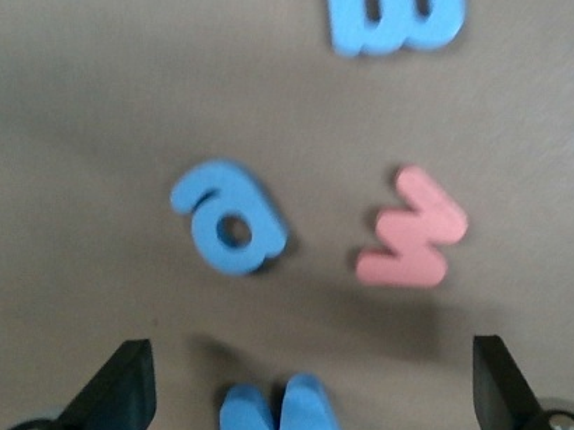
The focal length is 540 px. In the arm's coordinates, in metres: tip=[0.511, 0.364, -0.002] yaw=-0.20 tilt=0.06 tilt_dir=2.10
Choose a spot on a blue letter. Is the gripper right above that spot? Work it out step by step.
Blue letter: at (354, 34)
Going straight down, the gripper lands at: (314, 342)
Error right in the picture ≈ 0.014 m
Error up in the picture ≈ 0.092 m
Picture right, in the arm's axes = (cos(yaw), sin(yaw)) = (cos(-0.20), sin(-0.20)) = (0.980, -0.199)
Picture up, in the arm's axes = (-sin(yaw), cos(yaw)) = (0.199, 0.980)
Move = error right · picture right + error up · picture up = 0.014 · (0.980, -0.199) + 0.092 · (0.199, 0.980) = (0.032, 0.087) m
Goal = tip + move = (0.511, 0.364) + (0.032, 0.087) = (0.543, 0.451) m
Length of the move = √(0.032² + 0.087²) = 0.093 m
Lined up (within 0.02 m)? 0.093 ≥ 0.02, so no
